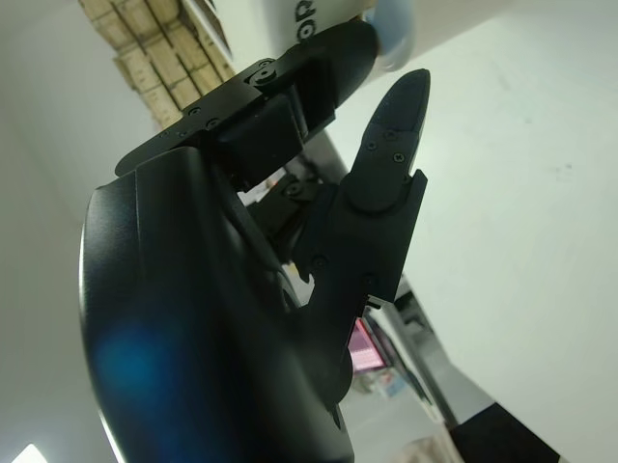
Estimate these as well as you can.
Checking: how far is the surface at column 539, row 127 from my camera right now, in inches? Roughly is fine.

7in

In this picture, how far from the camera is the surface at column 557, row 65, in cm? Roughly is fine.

15cm

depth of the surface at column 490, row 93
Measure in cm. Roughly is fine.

20cm

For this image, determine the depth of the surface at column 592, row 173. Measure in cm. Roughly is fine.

17cm

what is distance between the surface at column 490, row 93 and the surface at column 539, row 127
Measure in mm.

40mm

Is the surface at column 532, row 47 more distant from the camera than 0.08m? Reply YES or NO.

YES

